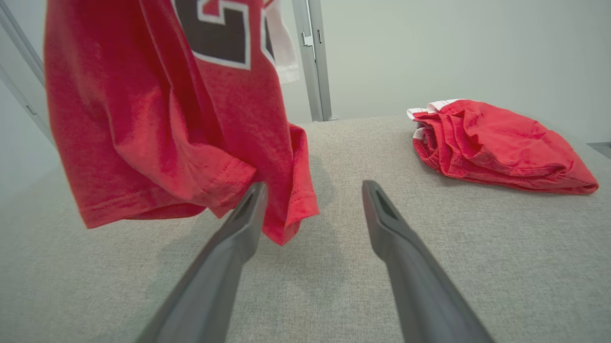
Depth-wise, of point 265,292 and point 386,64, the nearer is point 265,292.
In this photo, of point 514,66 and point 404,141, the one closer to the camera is point 404,141.
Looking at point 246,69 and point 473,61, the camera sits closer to point 246,69.
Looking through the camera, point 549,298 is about six inches away.
